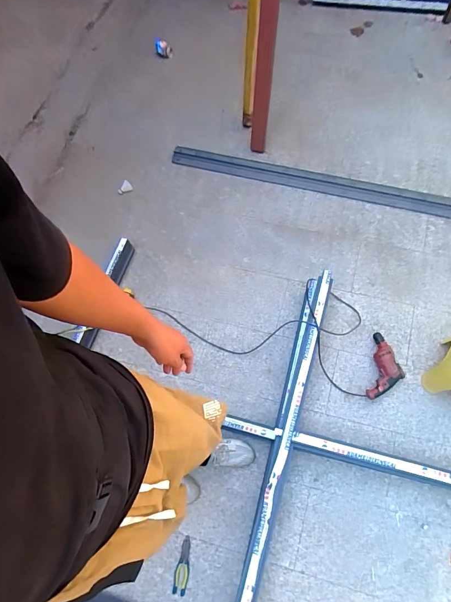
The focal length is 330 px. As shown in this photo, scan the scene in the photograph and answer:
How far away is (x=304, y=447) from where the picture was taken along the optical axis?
113.5 cm

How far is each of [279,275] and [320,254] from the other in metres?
0.23

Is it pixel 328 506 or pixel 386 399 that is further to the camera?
pixel 386 399

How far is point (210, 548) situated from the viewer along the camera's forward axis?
1159mm

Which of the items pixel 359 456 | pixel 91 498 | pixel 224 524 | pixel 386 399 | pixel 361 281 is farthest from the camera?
pixel 361 281

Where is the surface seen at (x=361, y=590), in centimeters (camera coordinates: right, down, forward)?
(49.0, 104.4, 102.3)

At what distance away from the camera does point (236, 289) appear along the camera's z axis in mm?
1661

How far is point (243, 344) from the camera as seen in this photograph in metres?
1.50

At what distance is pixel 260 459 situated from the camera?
49.98 inches

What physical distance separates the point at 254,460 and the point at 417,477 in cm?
60.7

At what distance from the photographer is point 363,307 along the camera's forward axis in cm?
150.3

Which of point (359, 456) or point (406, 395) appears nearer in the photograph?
point (359, 456)

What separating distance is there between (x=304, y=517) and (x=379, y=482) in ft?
1.07

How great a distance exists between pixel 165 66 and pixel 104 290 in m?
2.35

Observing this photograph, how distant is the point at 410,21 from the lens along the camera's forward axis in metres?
2.20

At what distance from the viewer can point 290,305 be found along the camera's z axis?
61.27 inches

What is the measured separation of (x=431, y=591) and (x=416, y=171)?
187.8cm

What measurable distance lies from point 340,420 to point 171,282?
3.351ft

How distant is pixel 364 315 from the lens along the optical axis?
1487 millimetres

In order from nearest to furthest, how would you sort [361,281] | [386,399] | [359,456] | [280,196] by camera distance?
[359,456] → [386,399] → [361,281] → [280,196]

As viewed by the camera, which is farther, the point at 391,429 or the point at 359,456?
the point at 391,429

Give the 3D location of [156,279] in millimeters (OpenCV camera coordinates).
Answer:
(-334, -90, 1744)

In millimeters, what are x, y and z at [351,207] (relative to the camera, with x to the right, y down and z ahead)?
(646, -454, 1715)
